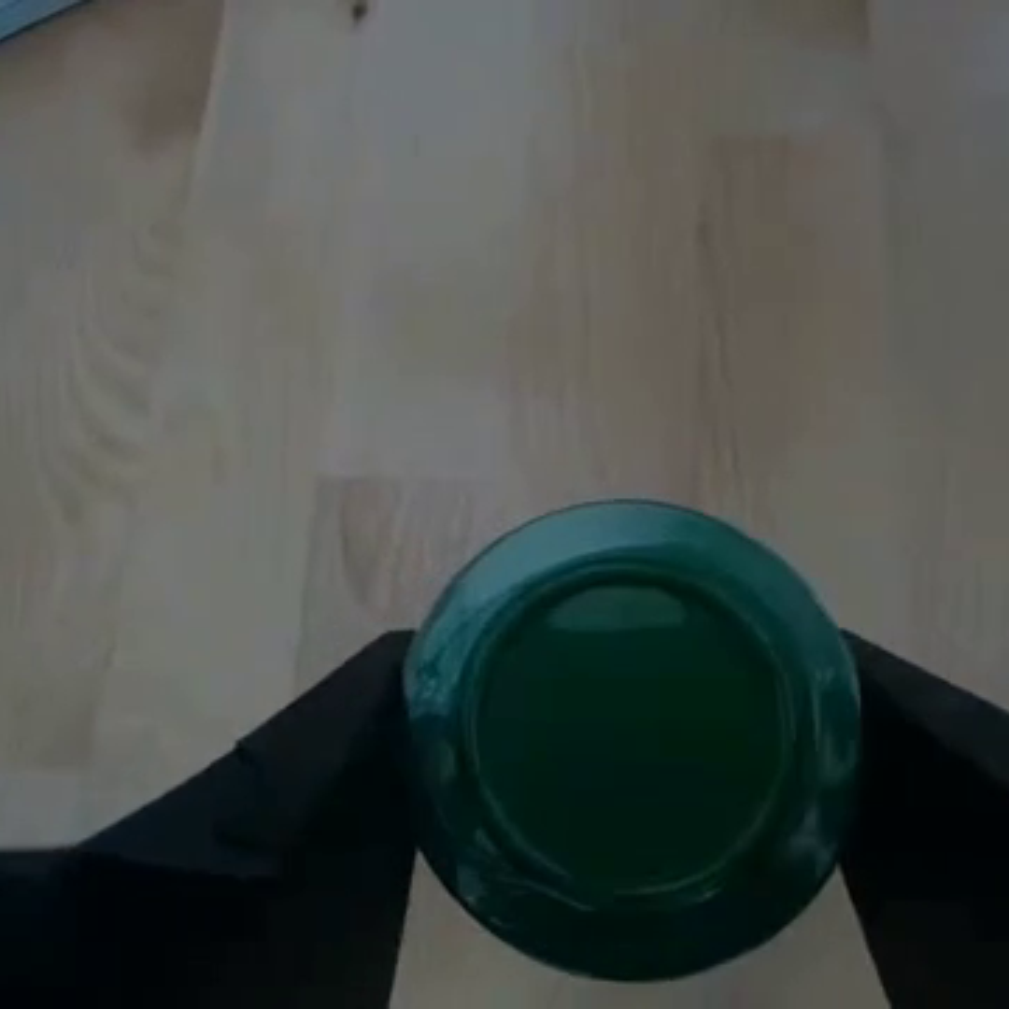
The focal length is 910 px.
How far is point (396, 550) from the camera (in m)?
0.20
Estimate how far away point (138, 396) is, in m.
0.22
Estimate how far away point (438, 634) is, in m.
0.09
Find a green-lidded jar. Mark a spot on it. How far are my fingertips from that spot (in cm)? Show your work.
Where the fingertips would meet: pixel (621, 661), depth ≈ 10.9 cm
Green-lidded jar: pixel (632, 699), depth ≈ 8.3 cm
Ahead = object depth - fingertip depth = 8.3 - 10.9 = -2.6 cm
Right of the fingertips ≈ -0.2 cm
Down from the fingertips ≈ -0.1 cm
Total distance = √(ahead² + right² + down²) = √((-2.6)² + (-0.2)² + (-0.1)²) = 2.6 cm
